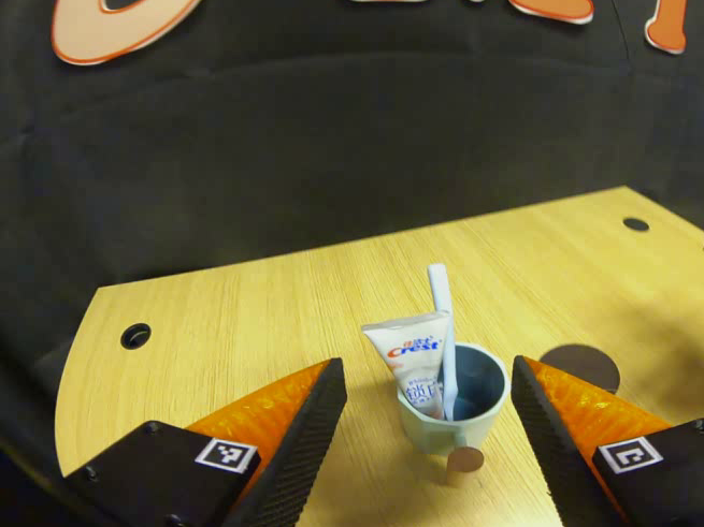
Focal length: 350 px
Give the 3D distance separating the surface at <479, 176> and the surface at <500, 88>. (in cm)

roughly 17.8 cm

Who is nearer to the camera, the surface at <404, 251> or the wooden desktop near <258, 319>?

the wooden desktop near <258, 319>

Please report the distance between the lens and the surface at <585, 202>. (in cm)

roughly 63.6 cm

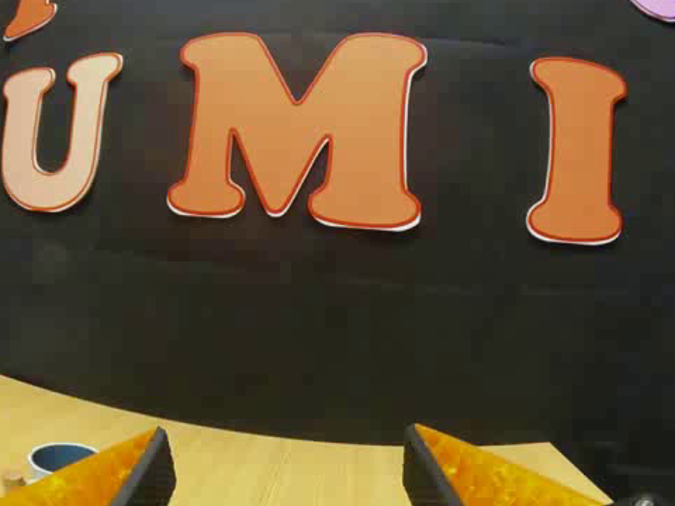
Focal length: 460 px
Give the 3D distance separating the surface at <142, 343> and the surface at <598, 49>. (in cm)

roughly 88.3 cm

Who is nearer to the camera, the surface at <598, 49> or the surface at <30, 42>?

the surface at <598, 49>

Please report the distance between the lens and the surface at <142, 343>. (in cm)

roughly 66.3 cm

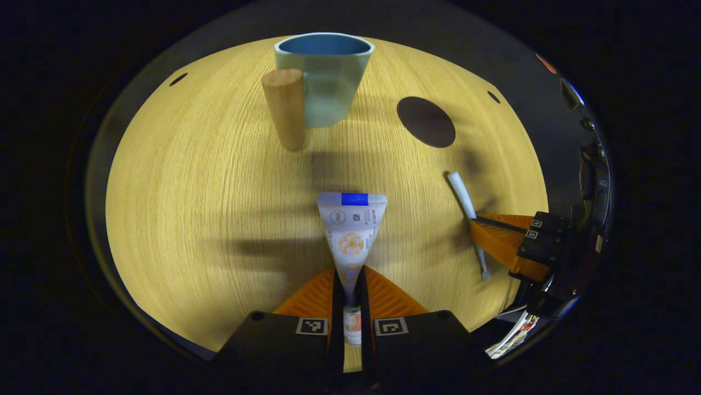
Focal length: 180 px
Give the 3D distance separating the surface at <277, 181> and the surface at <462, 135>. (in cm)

roughly 26.6 cm

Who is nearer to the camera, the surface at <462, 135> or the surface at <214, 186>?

the surface at <214, 186>

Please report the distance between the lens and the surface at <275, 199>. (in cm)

roughly 15.1 cm

